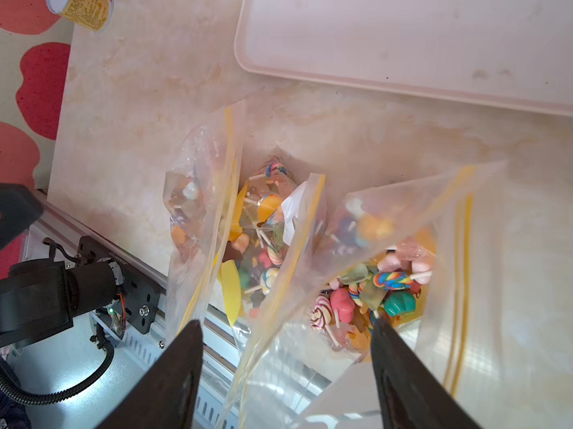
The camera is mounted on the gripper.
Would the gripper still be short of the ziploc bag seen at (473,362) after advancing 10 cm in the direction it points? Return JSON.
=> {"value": false}
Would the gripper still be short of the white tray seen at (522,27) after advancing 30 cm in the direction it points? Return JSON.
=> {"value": false}
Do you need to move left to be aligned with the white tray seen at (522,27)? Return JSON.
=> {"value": false}
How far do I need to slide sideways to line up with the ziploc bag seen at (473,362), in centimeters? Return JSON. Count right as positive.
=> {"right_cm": 15.4}
